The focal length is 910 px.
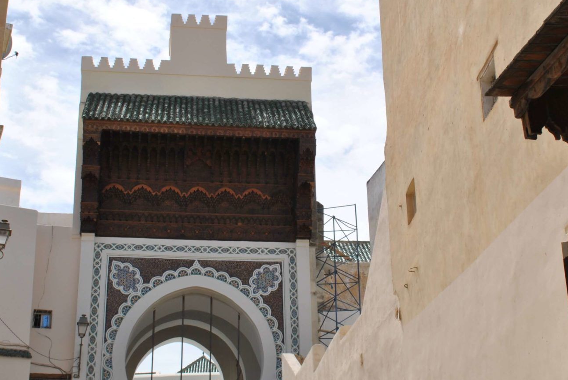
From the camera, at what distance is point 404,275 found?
6.65 meters

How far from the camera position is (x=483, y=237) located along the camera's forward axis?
4.93m

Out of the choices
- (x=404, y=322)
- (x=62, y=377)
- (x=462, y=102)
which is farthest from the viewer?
(x=62, y=377)

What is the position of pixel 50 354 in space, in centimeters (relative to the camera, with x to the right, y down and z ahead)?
(-334, 234, 1316)

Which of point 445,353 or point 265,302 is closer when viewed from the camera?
point 445,353

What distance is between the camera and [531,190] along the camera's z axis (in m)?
4.25

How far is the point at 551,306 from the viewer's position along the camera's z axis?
390cm

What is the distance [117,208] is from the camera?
46.5ft

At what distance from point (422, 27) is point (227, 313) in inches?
374

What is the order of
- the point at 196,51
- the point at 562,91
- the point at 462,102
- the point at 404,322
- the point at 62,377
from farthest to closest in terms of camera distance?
the point at 196,51 > the point at 62,377 > the point at 404,322 > the point at 462,102 > the point at 562,91

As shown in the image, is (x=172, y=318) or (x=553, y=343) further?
(x=172, y=318)

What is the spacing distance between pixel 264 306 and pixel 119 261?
7.55 feet

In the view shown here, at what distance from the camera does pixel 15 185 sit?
1751 centimetres

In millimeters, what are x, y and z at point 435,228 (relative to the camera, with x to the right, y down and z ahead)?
(981, 249, 5908)

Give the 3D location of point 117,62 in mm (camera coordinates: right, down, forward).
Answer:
(-2745, -2108, 15129)

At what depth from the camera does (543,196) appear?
408cm

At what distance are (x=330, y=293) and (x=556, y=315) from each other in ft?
36.2

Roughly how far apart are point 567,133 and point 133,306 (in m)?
11.3

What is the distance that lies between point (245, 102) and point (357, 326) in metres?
7.44

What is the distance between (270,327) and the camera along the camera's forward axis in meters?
13.9

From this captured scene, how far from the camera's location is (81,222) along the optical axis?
1391 cm

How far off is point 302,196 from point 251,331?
230 cm
